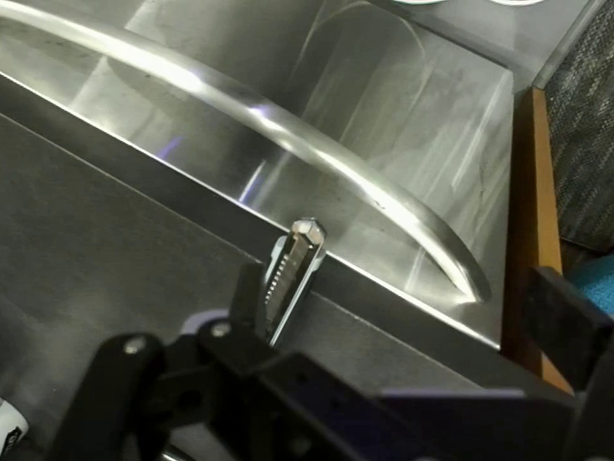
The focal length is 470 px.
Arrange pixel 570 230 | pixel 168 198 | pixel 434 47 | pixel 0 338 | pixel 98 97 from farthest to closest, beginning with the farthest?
pixel 570 230
pixel 434 47
pixel 0 338
pixel 98 97
pixel 168 198

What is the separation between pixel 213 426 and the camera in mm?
113

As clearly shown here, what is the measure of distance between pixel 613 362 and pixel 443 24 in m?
1.025

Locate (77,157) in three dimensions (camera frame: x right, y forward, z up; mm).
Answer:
(-167, 342, 53)

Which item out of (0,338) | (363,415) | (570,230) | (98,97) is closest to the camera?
(363,415)

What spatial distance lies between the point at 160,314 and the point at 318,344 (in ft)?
0.488

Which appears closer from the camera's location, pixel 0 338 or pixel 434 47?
pixel 0 338

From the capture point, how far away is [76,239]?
0.395m

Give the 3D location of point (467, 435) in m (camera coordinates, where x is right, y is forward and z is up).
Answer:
(0.029, 0.084, -0.037)

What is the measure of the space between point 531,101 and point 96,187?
0.853 m

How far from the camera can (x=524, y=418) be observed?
0.290 feet

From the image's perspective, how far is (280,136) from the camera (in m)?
0.362

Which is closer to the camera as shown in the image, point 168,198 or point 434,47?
point 168,198

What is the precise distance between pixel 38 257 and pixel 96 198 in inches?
4.94

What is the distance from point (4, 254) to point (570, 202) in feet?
3.620

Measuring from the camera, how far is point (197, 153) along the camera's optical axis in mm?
391

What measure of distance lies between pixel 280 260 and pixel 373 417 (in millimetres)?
225

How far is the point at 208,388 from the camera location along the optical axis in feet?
0.370

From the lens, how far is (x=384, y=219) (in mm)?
409

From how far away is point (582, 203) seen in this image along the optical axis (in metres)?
1.077

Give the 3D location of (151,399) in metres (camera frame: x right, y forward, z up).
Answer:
(-0.032, 0.098, -0.035)

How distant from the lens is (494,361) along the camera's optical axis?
1.084ft
